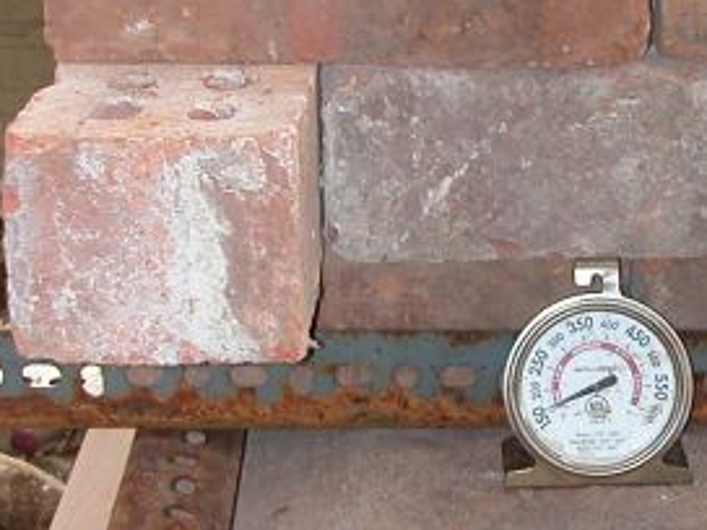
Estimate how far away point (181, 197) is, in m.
0.59
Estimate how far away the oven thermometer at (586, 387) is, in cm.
60.9
